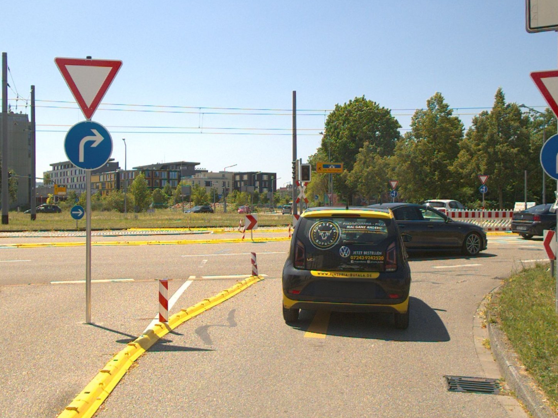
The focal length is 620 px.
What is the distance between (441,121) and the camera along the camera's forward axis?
230 ft

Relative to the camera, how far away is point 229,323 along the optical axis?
26.3 feet

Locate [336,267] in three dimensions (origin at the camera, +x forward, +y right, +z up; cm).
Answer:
(750, 69, -66)

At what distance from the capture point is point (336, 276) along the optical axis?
7492 mm

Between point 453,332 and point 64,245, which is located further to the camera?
point 64,245

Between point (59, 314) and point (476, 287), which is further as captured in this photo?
point (476, 287)

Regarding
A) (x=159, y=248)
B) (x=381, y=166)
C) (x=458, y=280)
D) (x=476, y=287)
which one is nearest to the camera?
(x=476, y=287)

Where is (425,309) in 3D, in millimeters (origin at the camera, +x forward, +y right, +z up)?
(9407, 2182, -1428)

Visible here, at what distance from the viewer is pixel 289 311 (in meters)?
7.66

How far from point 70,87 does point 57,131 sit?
0.73 metres

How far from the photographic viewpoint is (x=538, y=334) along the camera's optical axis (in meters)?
6.57

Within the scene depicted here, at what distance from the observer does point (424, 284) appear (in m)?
12.2

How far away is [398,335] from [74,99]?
5143 mm

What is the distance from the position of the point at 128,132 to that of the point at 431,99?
218ft

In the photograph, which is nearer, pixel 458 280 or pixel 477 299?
pixel 477 299

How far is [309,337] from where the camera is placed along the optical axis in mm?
7448

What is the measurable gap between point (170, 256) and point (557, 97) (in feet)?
36.1

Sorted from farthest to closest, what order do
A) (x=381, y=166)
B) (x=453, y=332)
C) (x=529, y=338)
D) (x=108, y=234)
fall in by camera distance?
(x=381, y=166) → (x=108, y=234) → (x=453, y=332) → (x=529, y=338)

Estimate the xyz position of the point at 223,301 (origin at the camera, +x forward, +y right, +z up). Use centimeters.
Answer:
(971, -87, -137)

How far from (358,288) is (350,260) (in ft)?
1.08

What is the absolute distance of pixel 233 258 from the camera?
1653 cm

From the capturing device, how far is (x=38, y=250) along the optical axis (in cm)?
1818

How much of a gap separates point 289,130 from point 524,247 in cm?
1918
